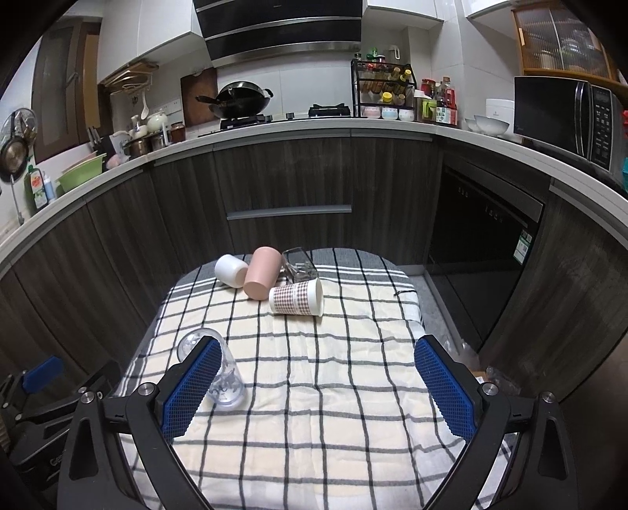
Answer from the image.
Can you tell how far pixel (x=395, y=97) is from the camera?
~1.012 m
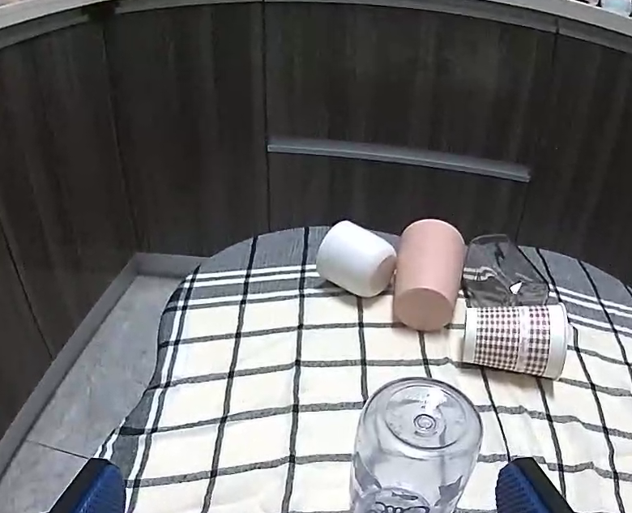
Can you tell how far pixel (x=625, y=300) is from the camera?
~0.543 m
